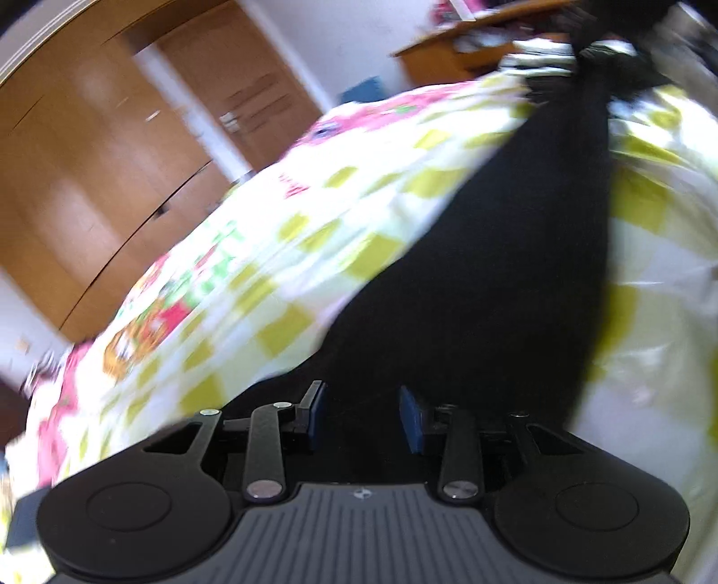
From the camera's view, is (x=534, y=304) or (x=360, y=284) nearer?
(x=534, y=304)

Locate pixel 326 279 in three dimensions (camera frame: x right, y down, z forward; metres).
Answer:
(-0.033, -0.030, 0.320)

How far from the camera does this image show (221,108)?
7.164 feet

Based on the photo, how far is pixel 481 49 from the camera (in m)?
0.93

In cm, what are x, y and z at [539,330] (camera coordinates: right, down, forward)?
(8.0, 0.9, 13.4)

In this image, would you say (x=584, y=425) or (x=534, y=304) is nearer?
(x=584, y=425)

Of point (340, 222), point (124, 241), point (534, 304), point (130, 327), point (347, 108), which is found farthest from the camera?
point (124, 241)

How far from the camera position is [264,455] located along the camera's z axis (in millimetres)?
71

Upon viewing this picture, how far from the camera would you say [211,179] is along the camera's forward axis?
1.92 m

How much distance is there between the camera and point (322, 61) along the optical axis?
7.222ft

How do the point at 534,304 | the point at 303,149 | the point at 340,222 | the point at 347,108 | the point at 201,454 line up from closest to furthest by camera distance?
the point at 201,454 → the point at 534,304 → the point at 340,222 → the point at 303,149 → the point at 347,108

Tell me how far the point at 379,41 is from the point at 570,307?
235.2 centimetres

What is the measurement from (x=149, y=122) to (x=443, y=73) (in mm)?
1768

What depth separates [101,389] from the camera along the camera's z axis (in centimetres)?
60.9

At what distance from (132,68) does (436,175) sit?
2342 mm

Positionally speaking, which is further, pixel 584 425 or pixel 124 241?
pixel 124 241

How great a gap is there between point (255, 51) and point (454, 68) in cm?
205.4

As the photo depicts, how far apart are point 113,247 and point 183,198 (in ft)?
1.88

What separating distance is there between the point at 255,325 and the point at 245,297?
0.08 meters

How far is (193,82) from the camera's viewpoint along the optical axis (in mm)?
1970

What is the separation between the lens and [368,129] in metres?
0.71

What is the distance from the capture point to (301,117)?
8.402ft

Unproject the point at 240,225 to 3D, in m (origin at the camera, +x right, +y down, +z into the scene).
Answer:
(-0.262, -0.185, 0.675)
